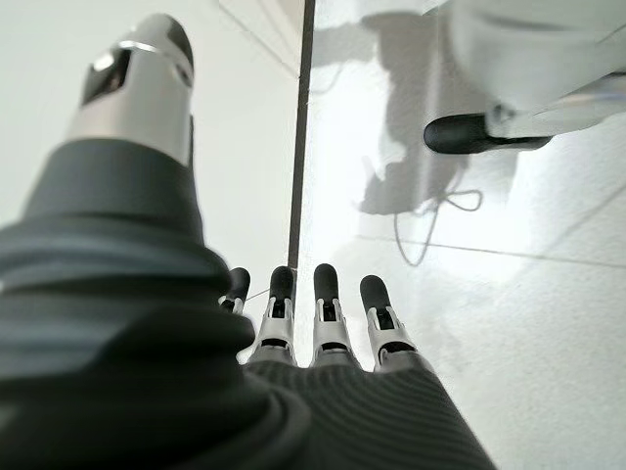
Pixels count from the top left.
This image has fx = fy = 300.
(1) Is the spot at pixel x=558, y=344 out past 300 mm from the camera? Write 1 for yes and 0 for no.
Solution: 1
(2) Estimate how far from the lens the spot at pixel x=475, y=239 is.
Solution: Estimated at 57 cm.
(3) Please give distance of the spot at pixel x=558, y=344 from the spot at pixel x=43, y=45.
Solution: I get 77 cm.
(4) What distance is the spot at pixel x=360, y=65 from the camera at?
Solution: That's 64 cm.
